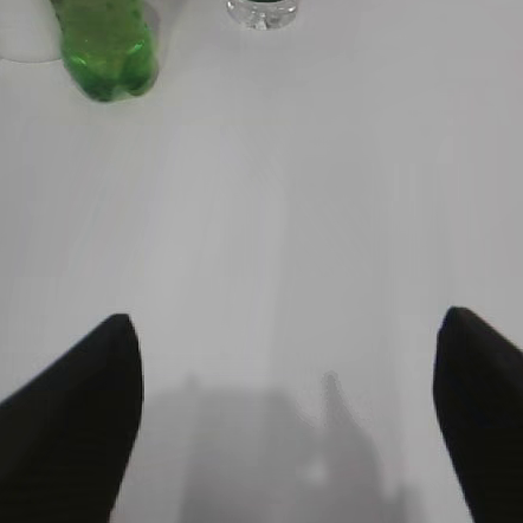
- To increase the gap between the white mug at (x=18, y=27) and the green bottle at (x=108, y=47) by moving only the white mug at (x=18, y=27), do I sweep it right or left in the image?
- Left.
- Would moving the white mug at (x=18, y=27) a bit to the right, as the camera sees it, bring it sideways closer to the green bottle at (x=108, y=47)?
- Yes.
